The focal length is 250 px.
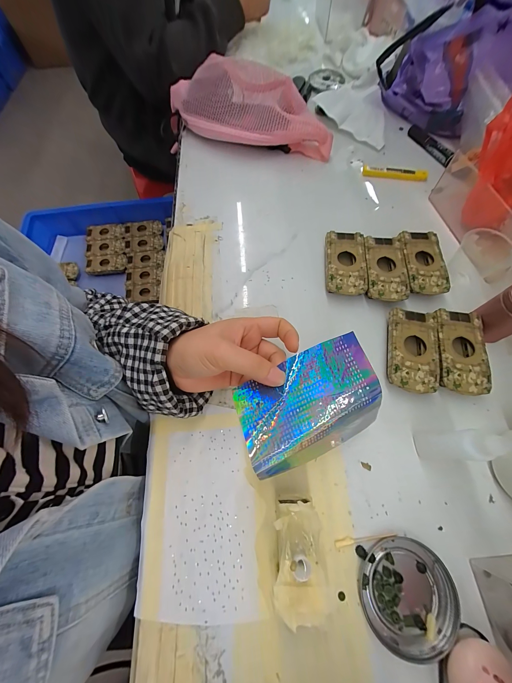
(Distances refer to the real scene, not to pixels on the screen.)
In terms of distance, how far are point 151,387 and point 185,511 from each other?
0.13 metres

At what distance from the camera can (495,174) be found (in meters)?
0.29

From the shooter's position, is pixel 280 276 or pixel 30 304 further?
pixel 280 276

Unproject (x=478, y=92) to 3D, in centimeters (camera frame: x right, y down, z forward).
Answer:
(33.6, -37.6, 38.3)

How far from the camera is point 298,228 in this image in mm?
379

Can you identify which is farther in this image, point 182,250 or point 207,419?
point 182,250

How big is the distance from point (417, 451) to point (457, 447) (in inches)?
2.00

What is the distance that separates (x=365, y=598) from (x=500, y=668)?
3.67 inches

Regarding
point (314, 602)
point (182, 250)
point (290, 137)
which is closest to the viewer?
point (314, 602)

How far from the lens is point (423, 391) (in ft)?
0.88

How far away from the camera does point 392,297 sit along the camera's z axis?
315 mm

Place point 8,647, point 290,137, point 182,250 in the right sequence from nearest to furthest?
point 8,647 < point 182,250 < point 290,137

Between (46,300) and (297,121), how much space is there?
17.65 inches

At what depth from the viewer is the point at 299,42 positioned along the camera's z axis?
0.56 m

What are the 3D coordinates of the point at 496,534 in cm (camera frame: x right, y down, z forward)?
(22.4, 18.0, 23.6)

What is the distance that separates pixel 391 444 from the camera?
26.5 cm

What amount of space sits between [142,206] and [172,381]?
0.59 meters

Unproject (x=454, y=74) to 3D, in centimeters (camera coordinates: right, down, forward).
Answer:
(31.4, -42.3, 40.1)

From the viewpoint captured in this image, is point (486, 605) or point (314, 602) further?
point (486, 605)

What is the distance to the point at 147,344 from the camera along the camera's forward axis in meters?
0.22

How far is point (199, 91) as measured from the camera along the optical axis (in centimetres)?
42.4

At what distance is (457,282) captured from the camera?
33.7 centimetres

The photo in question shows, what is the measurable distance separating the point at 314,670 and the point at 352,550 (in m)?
0.09
